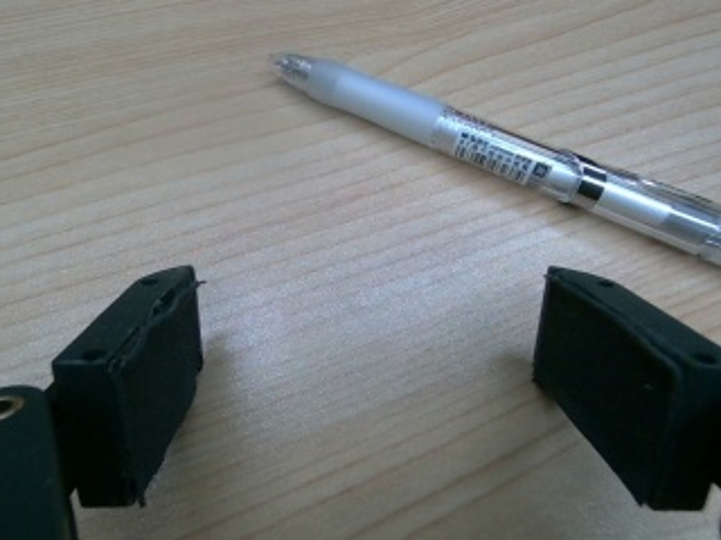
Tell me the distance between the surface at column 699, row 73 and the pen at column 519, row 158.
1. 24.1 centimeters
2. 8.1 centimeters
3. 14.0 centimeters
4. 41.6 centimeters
2
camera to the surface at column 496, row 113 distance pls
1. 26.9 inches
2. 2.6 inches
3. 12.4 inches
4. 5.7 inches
4
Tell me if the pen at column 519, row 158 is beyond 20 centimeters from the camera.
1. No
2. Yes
1
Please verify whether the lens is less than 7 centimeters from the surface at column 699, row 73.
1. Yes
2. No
2
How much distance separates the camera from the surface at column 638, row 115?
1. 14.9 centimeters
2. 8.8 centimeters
1
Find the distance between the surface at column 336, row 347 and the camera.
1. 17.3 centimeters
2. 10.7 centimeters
2
